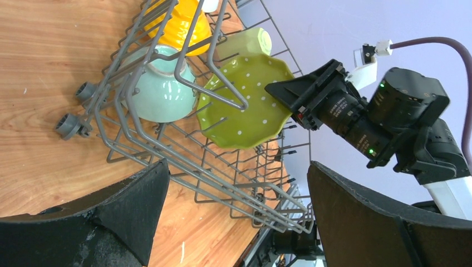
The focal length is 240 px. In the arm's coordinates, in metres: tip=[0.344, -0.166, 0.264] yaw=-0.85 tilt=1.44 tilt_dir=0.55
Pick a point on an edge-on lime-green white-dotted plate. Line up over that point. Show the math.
Edge-on lime-green white-dotted plate: pixel (251, 125)
Going straight down, the gripper lands at: (63, 205)
Error right in the picture ≈ 0.187 m
Error up in the picture ≈ 0.147 m
Picture right, in the arm's axes = (cos(yaw), sin(yaw)) = (cos(-0.85), sin(-0.85)) = (0.660, -0.751)
Picture up, in the arm's axes = (-sin(yaw), cos(yaw)) = (0.751, 0.660)
Move = error right × picture right + error up × picture up = 0.187 × (0.660, -0.751) + 0.147 × (0.751, 0.660) = (0.234, -0.043) m
Goal = tip + move = (0.344, -0.166) + (0.234, -0.043) = (0.578, -0.209) m
Distance to move = √(0.234² + (-0.043)²) = 0.238 m
Lined up before moving (within 0.02 m)? 0.238 ≥ 0.02, so no
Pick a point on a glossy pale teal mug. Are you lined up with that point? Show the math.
Glossy pale teal mug: pixel (164, 100)
Going straight down, the gripper lands at: (63, 205)
Error right in the picture ≈ 0.040 m
Error up in the picture ≈ 0.131 m
Picture right, in the arm's axes = (cos(yaw), sin(yaw)) = (cos(-0.85), sin(-0.85)) = (0.660, -0.751)
Picture up, in the arm's axes = (-sin(yaw), cos(yaw)) = (0.751, 0.660)
Move = error right × picture right + error up × picture up = 0.040 × (0.660, -0.751) + 0.131 × (0.751, 0.660) = (0.125, 0.056) m
Goal = tip + move = (0.344, -0.166) + (0.125, 0.056) = (0.469, -0.110) m
Distance to move = √(0.125² + 0.056²) = 0.137 m
Lined up (within 0.02 m)? 0.137 ≥ 0.02, so no
